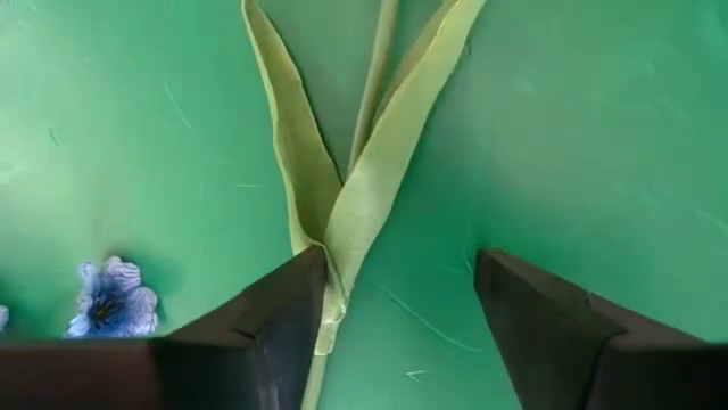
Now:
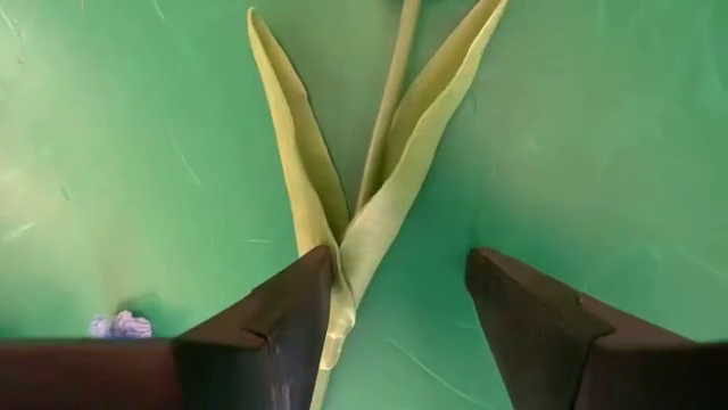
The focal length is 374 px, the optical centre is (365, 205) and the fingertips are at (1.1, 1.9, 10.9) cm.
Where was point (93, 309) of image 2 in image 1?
[83, 254]
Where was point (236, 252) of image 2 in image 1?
[226, 198]
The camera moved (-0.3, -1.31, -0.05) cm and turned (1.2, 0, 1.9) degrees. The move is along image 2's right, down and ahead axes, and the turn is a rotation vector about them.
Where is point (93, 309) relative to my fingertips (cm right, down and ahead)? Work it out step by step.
Same point in image 1: (83, 254)
Lens distortion: small
Corrected for the turn = (83, 254) rotated by (-1.2, 0, -1.9) degrees = (84, 271)
Parallax in y = 271 - 309 = -38 px
Pixels from centre = 271 - 205 = 66 px
Depth = (focal length · move down - pixels from centre · move ahead) / parallax = (374 · (-1.31) - 66 · (-0.05)) / (-38) = (-489.94 - (-3.3)) / (-38) = -486.64 / (-38) = 12.8 cm
Right of the camera = (x - centre x) · depth / focal length = (93 - 365) · 12.8 / 374 = -9.3 cm
Down from the camera = (y - centre y) · depth / focal length = (309 - 205) · 12.8 / 374 = 3.6 cm
Offset = (right, down, depth) - fingertips = (-9.3, 3.6, 12.8) - (1.1, 1.9, 10.9) = (-10.4, 1.7, 1.9) cm
Would closing now pinch that exact spot? no
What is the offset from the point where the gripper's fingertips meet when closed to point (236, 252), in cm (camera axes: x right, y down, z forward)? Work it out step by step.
Same point in image 1: (226, 198)
Lens distortion: small
Corrected for the turn = (226, 198) rotated by (-1.2, 0, -1.9) degrees = (226, 210)
Parallax in y = 210 - 252 = -42 px
Pixels from centre = 210 - 205 = 5 px
Depth = (focal length · move down - pixels from centre · move ahead) / parallax = (374 · (-1.31) - 5 · (-0.05)) / (-42) = (-489.94 - (-0.25)) / (-42) = -489.69 / (-42) = 11.7 cm
Right of the camera = (x - centre x) · depth / focal length = (236 - 365) · 11.7 / 374 = -4.0 cm
Down from the camera = (y - centre y) · depth / focal length = (252 - 205) · 11.7 / 374 = 1.5 cm
Offset = (right, down, depth) - fingertips = (-4.0, 1.5, 11.7) - (1.1, 1.9, 10.9) = (-5.1, -0.4, 0.8) cm
Would closing now pinch that exact spot? no
